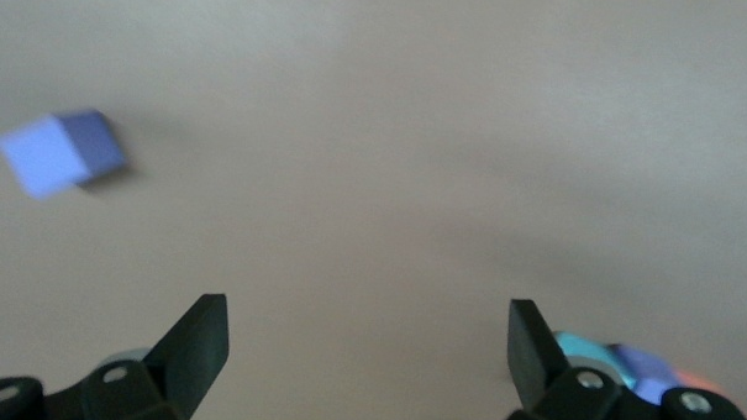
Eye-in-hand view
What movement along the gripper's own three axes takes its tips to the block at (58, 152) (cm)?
Left by 29.8 cm, then up by 3.0 cm, then forward by 26.7 cm.

